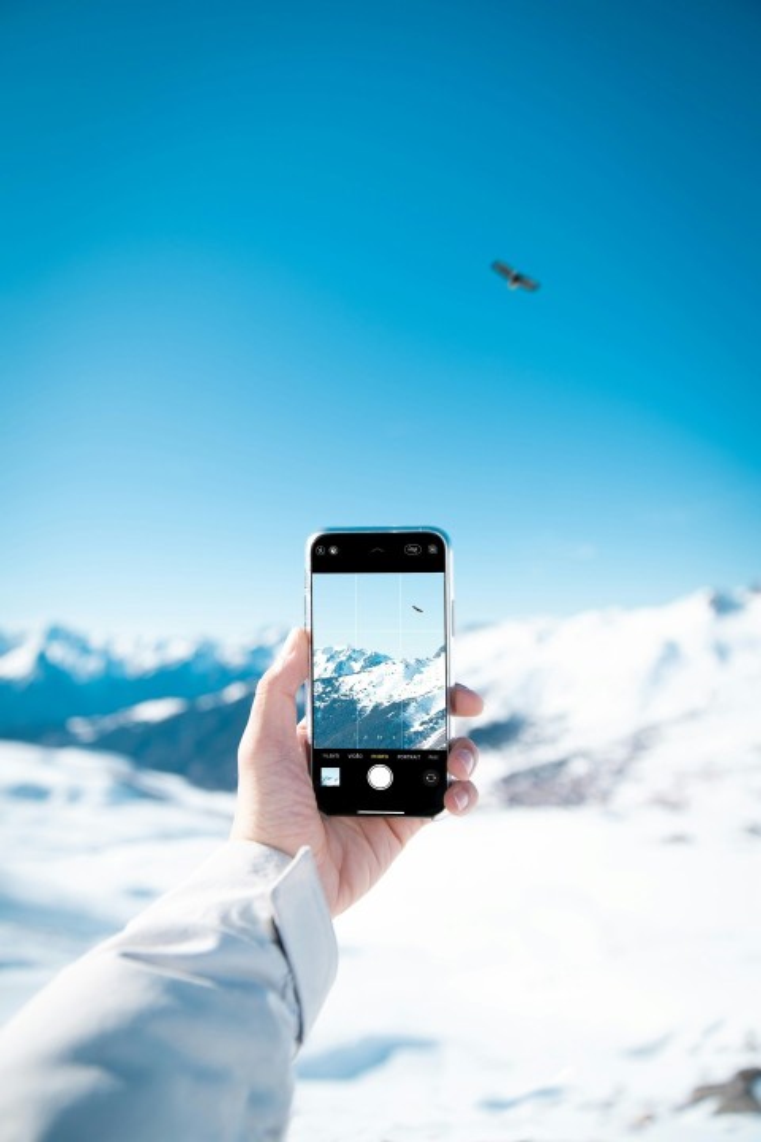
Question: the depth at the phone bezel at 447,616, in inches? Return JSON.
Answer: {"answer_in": 15.8}

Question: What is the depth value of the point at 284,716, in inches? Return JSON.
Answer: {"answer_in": 14.6}

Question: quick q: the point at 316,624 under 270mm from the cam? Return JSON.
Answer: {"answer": false}

